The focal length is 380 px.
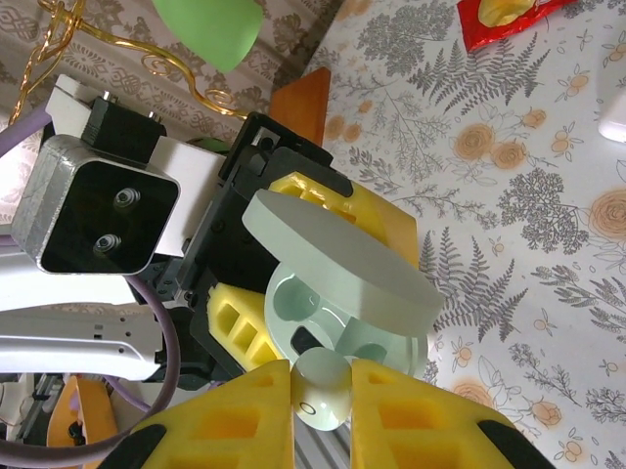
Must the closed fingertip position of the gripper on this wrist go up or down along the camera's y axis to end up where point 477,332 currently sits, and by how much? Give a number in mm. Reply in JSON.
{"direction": "down", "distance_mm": 52}

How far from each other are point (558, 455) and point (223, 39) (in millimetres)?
470

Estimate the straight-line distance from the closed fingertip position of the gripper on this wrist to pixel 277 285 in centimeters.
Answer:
4.4

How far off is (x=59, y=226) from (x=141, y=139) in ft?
0.133

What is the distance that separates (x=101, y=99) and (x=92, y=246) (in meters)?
0.049

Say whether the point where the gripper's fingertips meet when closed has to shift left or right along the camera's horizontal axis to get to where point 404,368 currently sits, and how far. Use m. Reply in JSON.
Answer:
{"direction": "right", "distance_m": 0.023}

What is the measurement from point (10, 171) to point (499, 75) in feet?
2.092

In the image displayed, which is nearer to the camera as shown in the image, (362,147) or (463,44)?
(463,44)

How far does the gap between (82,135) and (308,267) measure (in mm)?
99

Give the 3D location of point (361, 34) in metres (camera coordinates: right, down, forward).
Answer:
(0.068, -0.297, 0.564)

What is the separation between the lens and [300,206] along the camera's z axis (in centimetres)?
10.5

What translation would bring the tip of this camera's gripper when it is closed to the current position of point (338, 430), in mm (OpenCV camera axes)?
(24, 175, 315)

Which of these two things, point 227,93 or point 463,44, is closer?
point 463,44

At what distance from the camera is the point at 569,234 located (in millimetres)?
309

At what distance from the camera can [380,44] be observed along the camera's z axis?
52.9 centimetres

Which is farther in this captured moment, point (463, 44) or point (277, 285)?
point (463, 44)

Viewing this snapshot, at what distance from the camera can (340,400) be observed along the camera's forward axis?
8.4cm

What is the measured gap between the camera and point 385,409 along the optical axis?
0.070 m

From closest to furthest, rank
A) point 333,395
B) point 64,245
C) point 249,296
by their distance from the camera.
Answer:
point 333,395 → point 64,245 → point 249,296

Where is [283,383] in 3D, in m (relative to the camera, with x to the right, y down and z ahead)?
(-0.007, 0.030, 0.077)

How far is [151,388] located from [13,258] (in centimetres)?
52.5

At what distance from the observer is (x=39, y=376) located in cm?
116.1

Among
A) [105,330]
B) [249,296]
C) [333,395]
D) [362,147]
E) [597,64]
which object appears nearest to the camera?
[333,395]

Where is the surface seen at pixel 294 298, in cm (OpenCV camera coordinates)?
(-0.7, 2.2, 13.1)

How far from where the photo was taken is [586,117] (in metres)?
0.323

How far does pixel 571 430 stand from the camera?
0.274 metres

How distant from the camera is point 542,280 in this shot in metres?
0.313
